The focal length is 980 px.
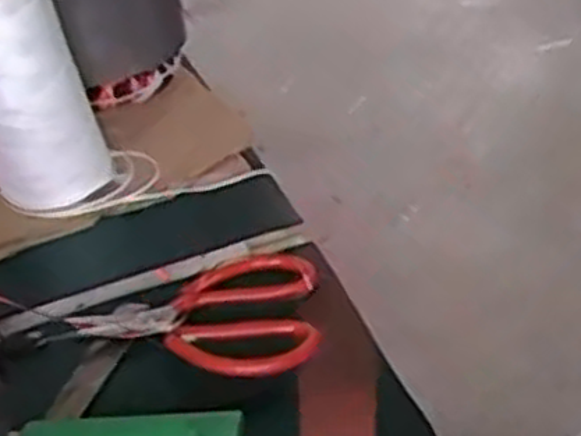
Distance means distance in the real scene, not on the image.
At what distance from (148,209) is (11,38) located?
0.144 metres

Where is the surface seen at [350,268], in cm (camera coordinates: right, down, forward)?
(9.8, 8.2, 159.9)

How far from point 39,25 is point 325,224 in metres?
1.204

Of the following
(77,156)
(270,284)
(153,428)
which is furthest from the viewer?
(77,156)

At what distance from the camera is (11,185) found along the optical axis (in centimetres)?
65.0

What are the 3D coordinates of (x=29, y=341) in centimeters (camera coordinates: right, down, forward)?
(-15.2, 7.2, 57.4)

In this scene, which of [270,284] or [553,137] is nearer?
[270,284]

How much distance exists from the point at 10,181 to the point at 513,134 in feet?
4.693

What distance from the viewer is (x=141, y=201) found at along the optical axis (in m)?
0.674

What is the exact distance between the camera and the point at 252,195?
0.678 metres

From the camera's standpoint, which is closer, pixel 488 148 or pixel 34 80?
pixel 34 80

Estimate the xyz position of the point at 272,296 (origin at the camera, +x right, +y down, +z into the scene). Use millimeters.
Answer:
(-11, 46, 580)

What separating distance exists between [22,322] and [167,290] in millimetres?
88

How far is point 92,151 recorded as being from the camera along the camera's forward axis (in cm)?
66.9

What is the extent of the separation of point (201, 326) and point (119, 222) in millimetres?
137

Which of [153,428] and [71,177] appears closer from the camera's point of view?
[153,428]

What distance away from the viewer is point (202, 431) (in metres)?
0.489

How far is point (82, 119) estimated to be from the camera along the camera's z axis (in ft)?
2.160

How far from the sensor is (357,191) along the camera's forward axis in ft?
6.185

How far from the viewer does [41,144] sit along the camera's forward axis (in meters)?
0.646

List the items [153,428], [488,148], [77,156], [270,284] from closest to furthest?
[153,428], [270,284], [77,156], [488,148]

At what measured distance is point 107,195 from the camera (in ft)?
2.221

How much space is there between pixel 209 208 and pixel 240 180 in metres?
0.031
